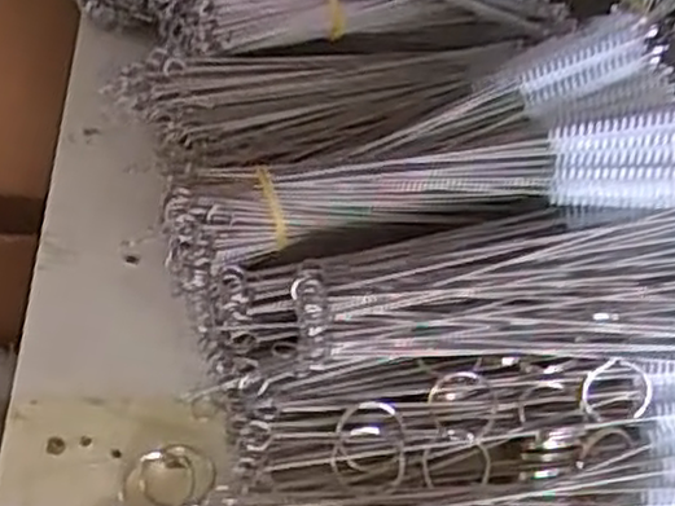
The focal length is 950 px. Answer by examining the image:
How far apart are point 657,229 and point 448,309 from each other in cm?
8.1

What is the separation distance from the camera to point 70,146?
1.350 feet

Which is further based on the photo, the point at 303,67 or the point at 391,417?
the point at 303,67

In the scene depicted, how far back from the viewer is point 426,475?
32.0 centimetres

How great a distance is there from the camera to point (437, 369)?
343 millimetres

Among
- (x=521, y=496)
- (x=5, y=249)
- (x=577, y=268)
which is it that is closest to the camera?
(x=521, y=496)

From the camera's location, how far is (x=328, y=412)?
33.0cm

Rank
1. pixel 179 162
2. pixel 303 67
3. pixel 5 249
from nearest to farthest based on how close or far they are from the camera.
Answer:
pixel 179 162
pixel 303 67
pixel 5 249

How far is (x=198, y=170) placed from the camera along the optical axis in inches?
15.04

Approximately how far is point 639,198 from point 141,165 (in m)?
0.197

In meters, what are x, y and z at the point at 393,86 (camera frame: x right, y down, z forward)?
(0.026, -0.078, 0.444)

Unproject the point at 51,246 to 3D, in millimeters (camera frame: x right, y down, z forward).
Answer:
(-118, -3, 393)

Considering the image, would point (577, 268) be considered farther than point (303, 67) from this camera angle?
No

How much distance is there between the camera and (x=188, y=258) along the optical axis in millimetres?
352

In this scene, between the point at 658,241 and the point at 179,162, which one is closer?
the point at 658,241

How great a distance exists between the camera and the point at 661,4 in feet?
1.642

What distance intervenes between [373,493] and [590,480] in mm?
75

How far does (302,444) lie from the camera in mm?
324

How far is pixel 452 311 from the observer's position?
0.345 meters

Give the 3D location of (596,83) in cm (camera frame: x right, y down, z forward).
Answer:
(9.9, -6.5, 36.3)

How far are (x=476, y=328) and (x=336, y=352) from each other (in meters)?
0.052

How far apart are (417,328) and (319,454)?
0.193 ft

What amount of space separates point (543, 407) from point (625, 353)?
3.5cm
